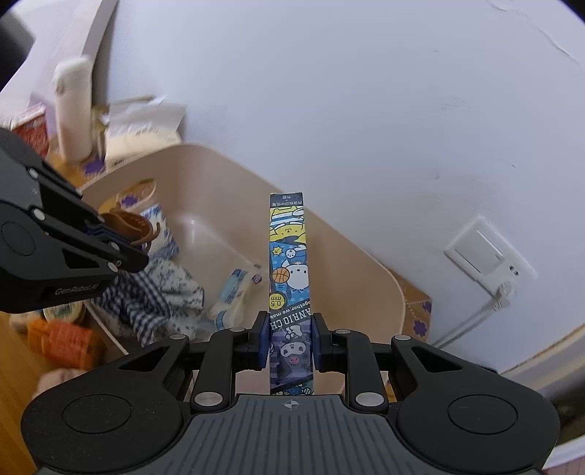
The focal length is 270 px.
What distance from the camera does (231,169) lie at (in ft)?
0.930

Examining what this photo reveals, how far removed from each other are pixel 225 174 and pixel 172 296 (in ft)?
0.476

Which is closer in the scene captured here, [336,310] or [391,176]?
[336,310]

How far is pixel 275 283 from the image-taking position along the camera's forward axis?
147mm

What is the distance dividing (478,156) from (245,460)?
390 mm

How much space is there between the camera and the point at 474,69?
214mm

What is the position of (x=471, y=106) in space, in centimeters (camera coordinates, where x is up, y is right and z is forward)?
(18.8, 22.4, 24.6)

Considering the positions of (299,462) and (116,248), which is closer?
(299,462)

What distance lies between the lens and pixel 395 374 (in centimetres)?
8.1

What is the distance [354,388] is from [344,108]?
356 millimetres

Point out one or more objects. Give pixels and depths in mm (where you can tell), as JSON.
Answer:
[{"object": "long cartoon-printed box", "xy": [290, 262], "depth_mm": 153}, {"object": "blue-and-white checked cloth", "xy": [145, 292], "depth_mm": 225}, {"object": "white bottle", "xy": [71, 109]}]

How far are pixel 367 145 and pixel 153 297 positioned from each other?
0.323 meters

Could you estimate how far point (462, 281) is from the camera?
404 mm

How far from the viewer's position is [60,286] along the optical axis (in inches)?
3.20

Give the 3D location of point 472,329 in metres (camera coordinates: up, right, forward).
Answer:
(-0.143, 0.361, 0.446)

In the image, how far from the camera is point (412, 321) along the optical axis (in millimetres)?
400

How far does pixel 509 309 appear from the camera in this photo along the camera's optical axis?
0.386 metres

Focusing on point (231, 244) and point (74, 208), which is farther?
point (231, 244)
